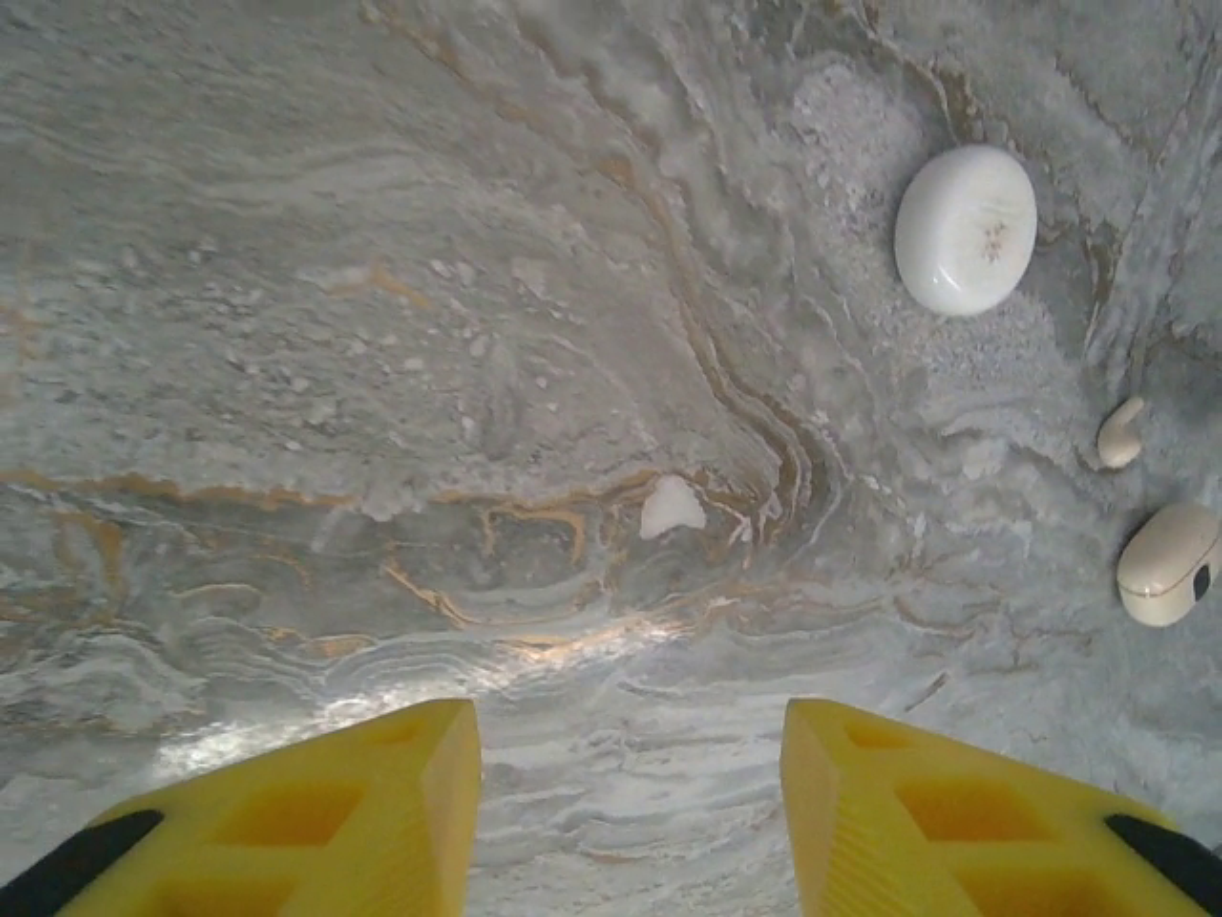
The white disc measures 4.3 cm across.
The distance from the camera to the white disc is 21.5 cm.
